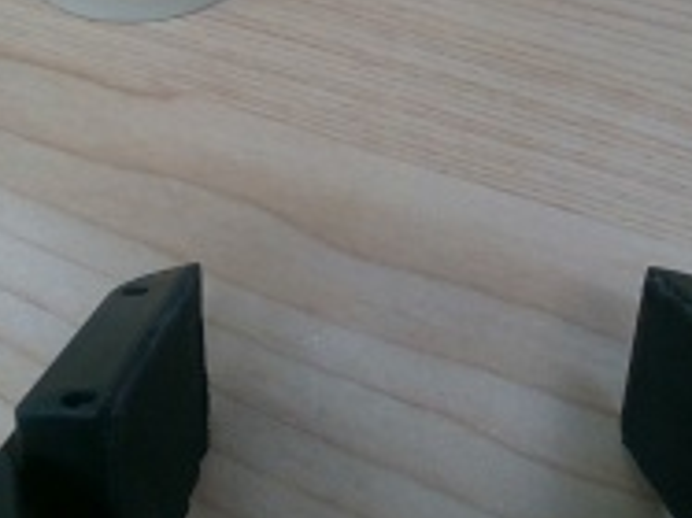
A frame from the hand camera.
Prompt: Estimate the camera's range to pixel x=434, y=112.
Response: roughly 137 mm

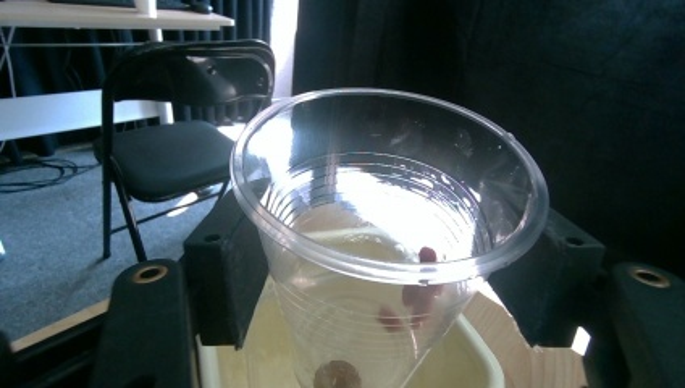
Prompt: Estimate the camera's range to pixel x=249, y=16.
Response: roughly 2030 mm

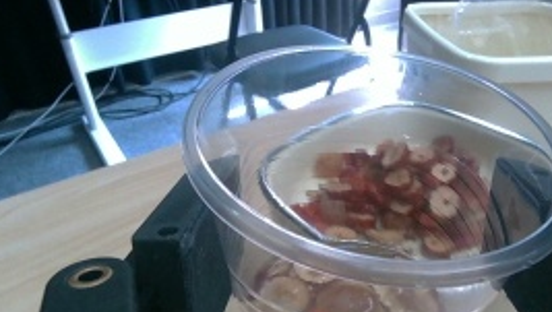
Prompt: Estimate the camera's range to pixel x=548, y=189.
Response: roughly 79 mm

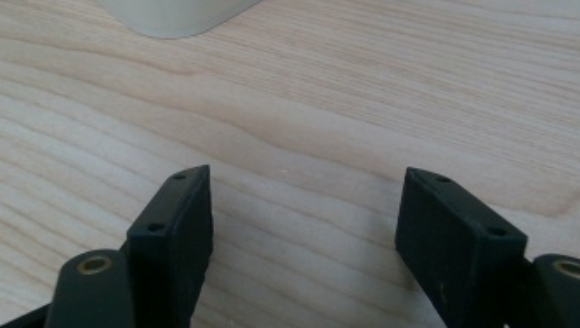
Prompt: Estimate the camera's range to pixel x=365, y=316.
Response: roughly 99 mm

